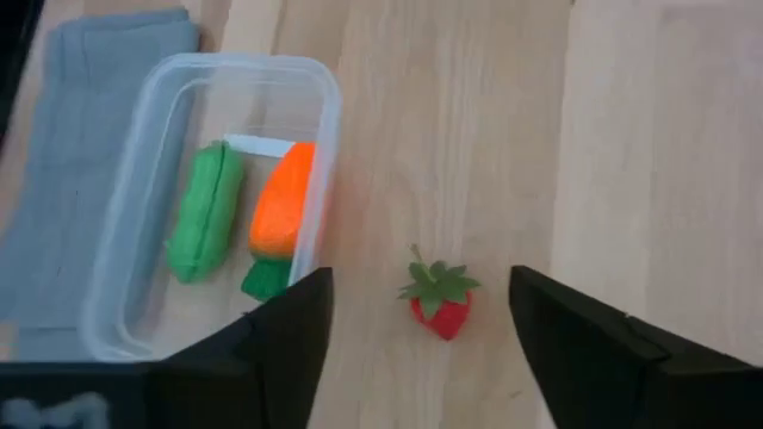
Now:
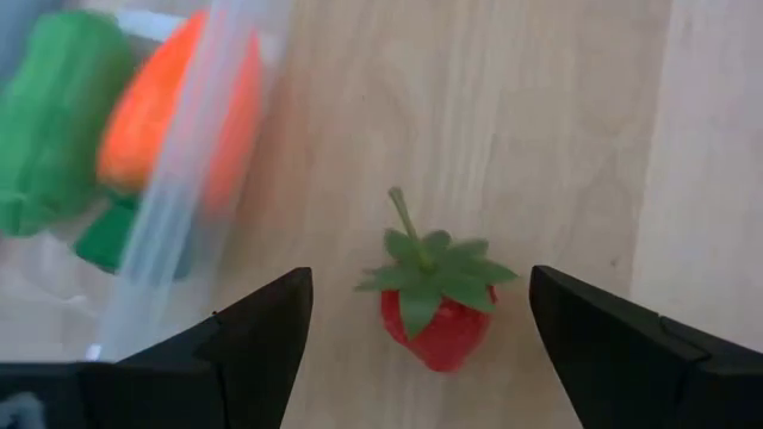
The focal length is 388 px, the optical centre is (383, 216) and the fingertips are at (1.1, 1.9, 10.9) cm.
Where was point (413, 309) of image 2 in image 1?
[428, 307]
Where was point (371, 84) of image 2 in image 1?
[390, 176]
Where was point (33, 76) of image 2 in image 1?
[197, 192]
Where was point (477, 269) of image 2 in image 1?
[460, 282]
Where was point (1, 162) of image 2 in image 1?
[186, 244]
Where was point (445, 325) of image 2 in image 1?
[445, 314]
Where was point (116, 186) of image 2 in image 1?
[262, 253]
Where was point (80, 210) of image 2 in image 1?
[220, 265]
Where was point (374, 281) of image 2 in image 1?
[406, 293]
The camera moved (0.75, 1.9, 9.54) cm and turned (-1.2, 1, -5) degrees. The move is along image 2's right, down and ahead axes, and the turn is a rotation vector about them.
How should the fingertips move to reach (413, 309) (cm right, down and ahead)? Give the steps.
In image 1: (428, 307)
Lens distortion: small
Corrected for the turn = (428, 307) rotated by (1.2, -1, 5) degrees = (413, 302)
Disparity in y = 302 − 309 = -7 px, too small to triangulate
Estimated depth ≈ 9.5 cm
Right of the camera = (x − centre x) × depth / focal length = (413 − 383) × 9.5 / 388 = 0.7 cm
Down from the camera = (y − centre y) × depth / focal length = (309 − 216) × 9.5 / 388 = 2.3 cm
Offset = (right, down, depth) − fingertips = (0.7, 2.3, 9.5) − (1.1, 1.9, 10.9) = (-0.4, 0.4, -1.4) cm
Would closing now pinch that exact spot? yes
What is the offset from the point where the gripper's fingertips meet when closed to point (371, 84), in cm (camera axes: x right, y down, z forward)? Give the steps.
In image 1: (390, 176)
Lens distortion: small
Corrected for the turn = (390, 176) rotated by (1.2, -1, 5) degrees = (387, 168)
Disparity in y = 168 − 84 = 84 px
Pixels from centre = 168 − 216 = -48 px
Depth = (focal length × move down − pixels from centre × move ahead) / disparity = (388 × 1.9 − (-48) × 9.54) / 84 = (737.2 − (-457.92)) / 84 = 1195.12 / 84 = 14.2 cm
Right of the camera = (x − centre x) × depth / focal length = (371 − 383) × 14.2 / 388 = -0.4 cm
Down from the camera = (y − centre y) × depth / focal length = (84 − 216) × 14.2 / 388 = -4.8 cm
Offset = (right, down, depth) − fingertips = (-0.4, -4.8, 14.2) − (1.1, 1.9, 10.9) = (-1.5, -6.7, 3.3) cm
Would closing now pinch that exact spot? no
